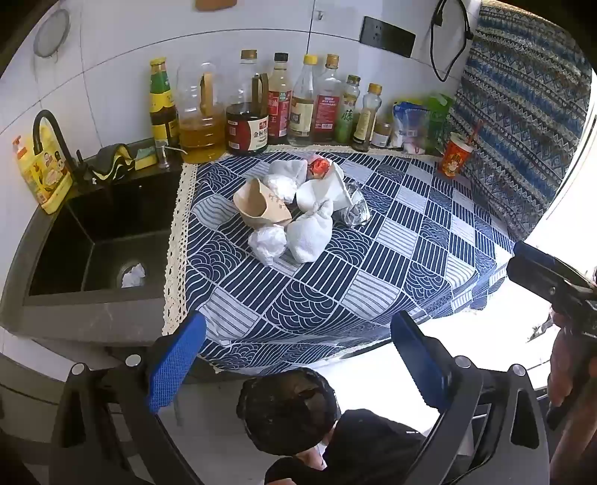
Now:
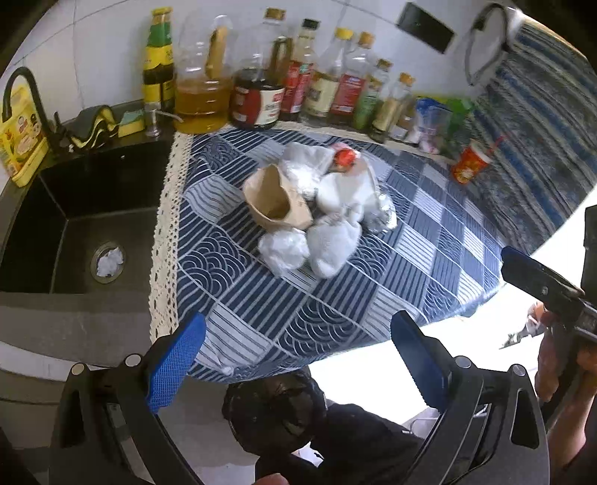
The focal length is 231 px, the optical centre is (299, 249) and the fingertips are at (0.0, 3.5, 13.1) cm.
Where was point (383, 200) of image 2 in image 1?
[354, 196]
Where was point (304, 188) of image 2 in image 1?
[284, 194]
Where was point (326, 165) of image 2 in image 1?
[303, 174]
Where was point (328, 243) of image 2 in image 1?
[303, 233]
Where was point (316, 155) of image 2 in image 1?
[293, 167]
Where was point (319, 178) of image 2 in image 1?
[298, 185]
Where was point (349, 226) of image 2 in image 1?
[319, 218]
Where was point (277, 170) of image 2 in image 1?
[258, 181]
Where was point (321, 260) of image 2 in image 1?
[299, 247]
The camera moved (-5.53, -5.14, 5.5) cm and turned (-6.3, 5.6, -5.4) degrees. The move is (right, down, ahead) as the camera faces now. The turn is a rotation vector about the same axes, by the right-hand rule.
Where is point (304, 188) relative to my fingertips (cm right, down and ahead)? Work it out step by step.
In image 1: (284, 194)
Lens distortion: small
With the camera's turn undone = (284, 194) rotated by (6.3, -5.6, 5.4) degrees = (267, 163)
Parallax in x = 267 - 304 = -37 px
Pixels from centre = 267 - 299 = -32 px
Depth = (focal length * move right - pixels from centre * move ahead) / parallax = (231 * (-5.53) - (-32) * 5.5) / (-37) = (-1277.43 - (-176)) / (-37) = -1101.43 / (-37) = 29.8 cm
Right of the camera: about 0.6 cm
Down from the camera: about -8.0 cm
Offset = (right, down, depth) - fingertips = (0.6, -8.0, 29.8) - (0.0, 3.5, 13.1) = (0.6, -11.5, 16.7) cm
If I closed now, would that point be between the fingertips? no
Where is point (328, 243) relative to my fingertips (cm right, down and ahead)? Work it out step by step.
In image 1: (303, 233)
Lens distortion: small
With the camera's turn undone = (303, 233) rotated by (6.3, -5.6, 5.4) degrees = (283, 206)
Parallax in x = 283 - 328 = -45 px
Pixels from centre = 283 - 299 = -16 px
Depth = (focal length * move right - pixels from centre * move ahead) / parallax = (231 * (-5.53) - (-16) * 5.5) / (-45) = (-1277.43 - (-88)) / (-45) = -1189.43 / (-45) = 26.4 cm
Right of the camera = (x - centre x) * depth / focal length = (328 - 299) * 26.4 / 231 = 3.3 cm
Down from the camera = (y - centre y) * depth / focal length = (243 - 249) * 26.4 / 231 = -0.7 cm
Offset = (right, down, depth) - fingertips = (3.3, -0.7, 26.4) - (0.0, 3.5, 13.1) = (3.3, -4.2, 13.3) cm
If I closed now, would that point be between the fingertips? no
